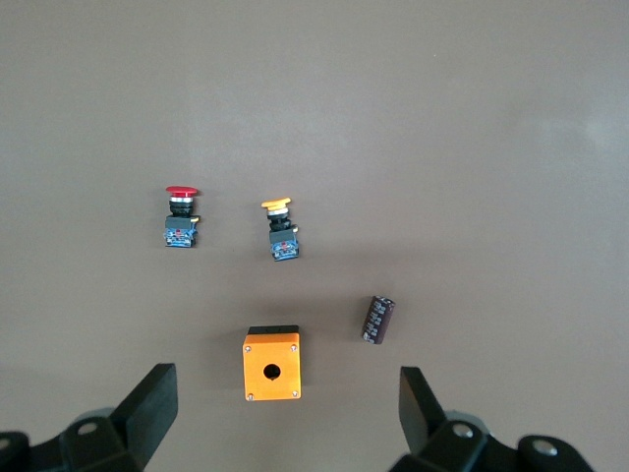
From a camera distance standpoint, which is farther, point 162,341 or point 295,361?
point 162,341

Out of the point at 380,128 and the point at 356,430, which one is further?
the point at 356,430

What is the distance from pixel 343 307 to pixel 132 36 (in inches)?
17.83

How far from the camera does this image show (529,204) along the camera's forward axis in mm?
535

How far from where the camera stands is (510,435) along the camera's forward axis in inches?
23.11

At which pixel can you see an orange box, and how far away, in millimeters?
[271,367], 504 millimeters

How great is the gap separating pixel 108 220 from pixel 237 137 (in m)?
0.208

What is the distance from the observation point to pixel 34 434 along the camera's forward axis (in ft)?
1.805

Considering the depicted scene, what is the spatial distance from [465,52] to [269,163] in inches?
11.76

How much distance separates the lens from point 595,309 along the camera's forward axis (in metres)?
0.562

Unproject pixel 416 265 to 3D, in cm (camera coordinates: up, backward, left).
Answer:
(-3.9, -54.0, -14.1)

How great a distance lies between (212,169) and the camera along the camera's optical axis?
1.667 feet

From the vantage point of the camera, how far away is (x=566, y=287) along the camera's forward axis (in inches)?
21.86

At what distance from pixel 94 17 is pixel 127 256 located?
30.7 centimetres

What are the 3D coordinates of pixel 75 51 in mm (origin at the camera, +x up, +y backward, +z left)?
(237, -479, 308)

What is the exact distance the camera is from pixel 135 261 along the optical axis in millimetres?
521

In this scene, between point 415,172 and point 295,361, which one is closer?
point 295,361

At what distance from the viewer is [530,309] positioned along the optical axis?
55.8 centimetres
